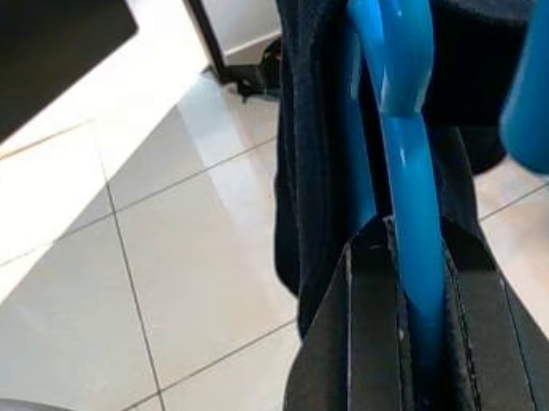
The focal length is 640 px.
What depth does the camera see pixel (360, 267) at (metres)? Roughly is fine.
0.08 m, roughly.
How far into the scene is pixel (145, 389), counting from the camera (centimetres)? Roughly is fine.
It's roughly 107 cm from the lens.
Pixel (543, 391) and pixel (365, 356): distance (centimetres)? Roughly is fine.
The distance is about 2 cm.
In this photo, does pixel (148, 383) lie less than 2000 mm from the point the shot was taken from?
yes
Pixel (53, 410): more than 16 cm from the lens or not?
yes
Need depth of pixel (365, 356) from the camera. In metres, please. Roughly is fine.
I'd estimate 0.07 m.
